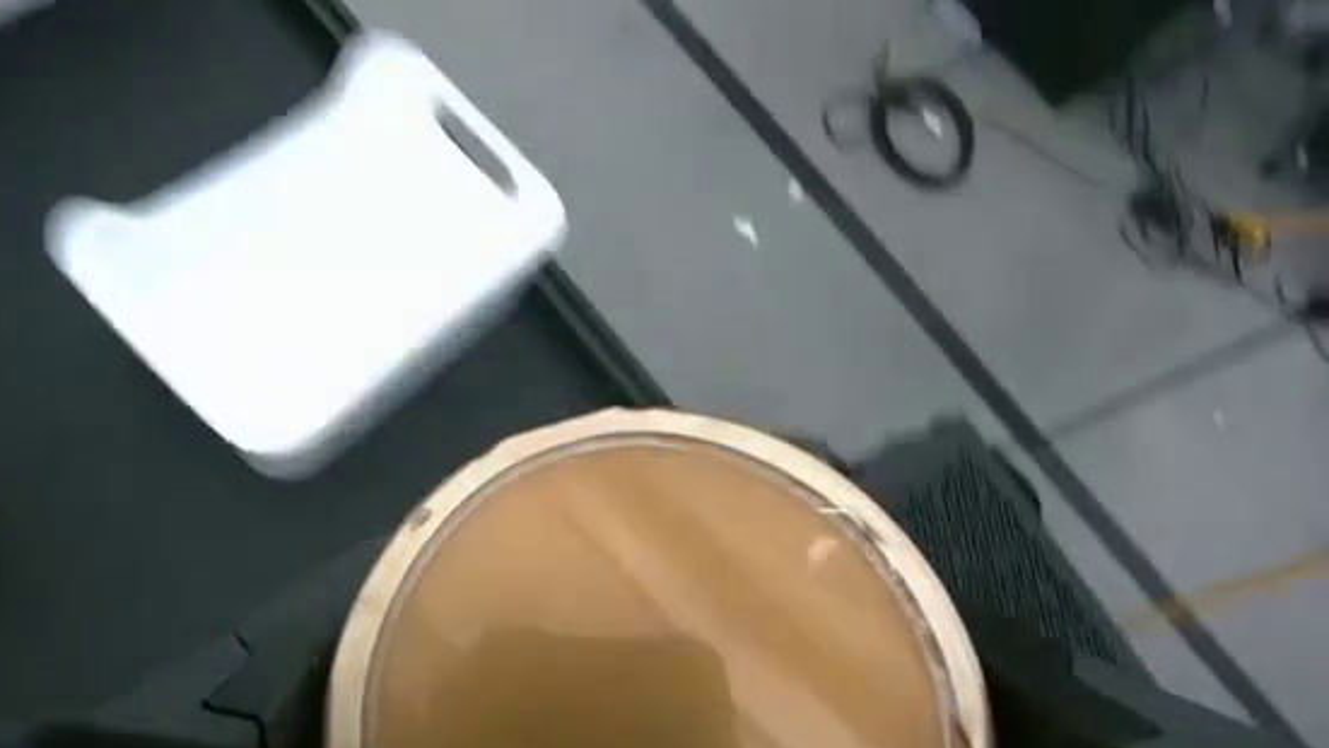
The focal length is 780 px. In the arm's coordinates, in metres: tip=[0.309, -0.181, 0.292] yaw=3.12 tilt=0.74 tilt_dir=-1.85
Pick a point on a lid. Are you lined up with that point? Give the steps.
Lid: pixel (657, 674)
Where the gripper would land if it went straight down: (635, 572)
Error right in the image: about -0.009 m, after correcting for the viewing angle (in raw pixels, the point is right of the landing spot)
Error up in the image: about -0.016 m
Image right, in the arm's axes = (cos(yaw), sin(yaw)) = (cos(3.12), sin(3.12)) = (-1.000, 0.022)
Image up, in the arm's axes = (-sin(yaw), cos(yaw)) = (-0.022, -1.000)
Move = error right * image right + error up * image up = -0.009 * (-1.000, 0.022) + (-0.016) * (-0.022, -1.000) = (0.009, 0.016) m
New position = tip + move = (0.309, -0.181) + (0.009, 0.016) = (0.318, -0.165) m
Distance to move = sqrt(0.009^2 + 0.016^2) = 0.018 m
Lined up (within 0.02 m)? 0.018 < 0.02, so yes
